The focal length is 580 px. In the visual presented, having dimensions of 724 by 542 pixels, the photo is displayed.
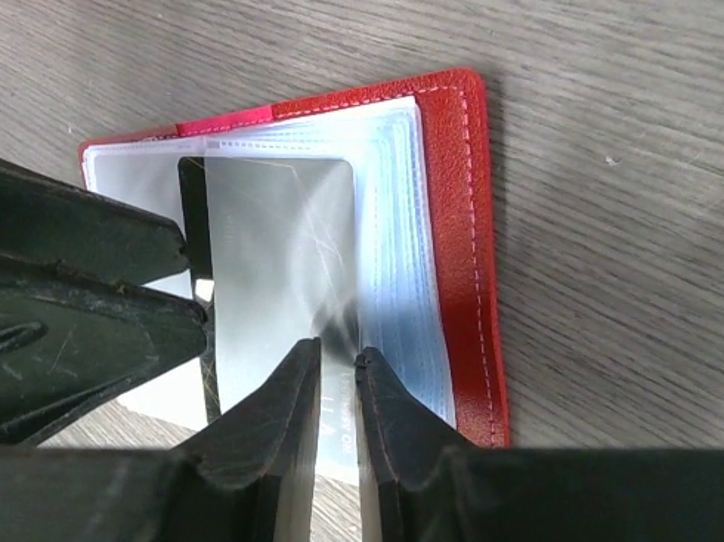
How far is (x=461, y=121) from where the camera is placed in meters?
0.120

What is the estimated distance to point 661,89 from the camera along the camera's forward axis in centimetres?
10.6

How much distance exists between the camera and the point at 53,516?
3.1 centimetres

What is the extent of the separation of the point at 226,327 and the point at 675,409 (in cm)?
11.4

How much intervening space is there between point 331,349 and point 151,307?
0.048 meters

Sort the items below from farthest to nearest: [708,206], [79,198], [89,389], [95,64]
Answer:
1. [95,64]
2. [79,198]
3. [89,389]
4. [708,206]

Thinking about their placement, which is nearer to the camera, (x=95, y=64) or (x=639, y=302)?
(x=639, y=302)

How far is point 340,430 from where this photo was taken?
158 mm

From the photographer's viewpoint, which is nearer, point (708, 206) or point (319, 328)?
point (708, 206)

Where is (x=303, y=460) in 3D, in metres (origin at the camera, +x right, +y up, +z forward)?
(-0.010, -0.034, 0.102)

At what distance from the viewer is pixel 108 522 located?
3.1 centimetres

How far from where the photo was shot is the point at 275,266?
15.4 cm

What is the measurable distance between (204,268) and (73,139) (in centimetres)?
9.6

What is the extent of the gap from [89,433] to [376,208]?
195 mm

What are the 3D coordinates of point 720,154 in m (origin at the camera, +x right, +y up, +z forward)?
(0.063, 0.021, 0.103)

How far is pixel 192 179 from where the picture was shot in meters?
0.159

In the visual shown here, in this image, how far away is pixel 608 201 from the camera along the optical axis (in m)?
0.115

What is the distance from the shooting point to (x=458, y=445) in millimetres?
81

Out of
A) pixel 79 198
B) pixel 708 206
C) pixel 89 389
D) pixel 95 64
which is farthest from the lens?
pixel 95 64

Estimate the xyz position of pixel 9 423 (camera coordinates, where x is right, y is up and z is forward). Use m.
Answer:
(-0.077, -0.033, 0.122)

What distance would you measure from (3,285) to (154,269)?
0.195 ft

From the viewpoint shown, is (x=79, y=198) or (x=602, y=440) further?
(x=79, y=198)

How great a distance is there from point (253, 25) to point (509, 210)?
0.086 meters
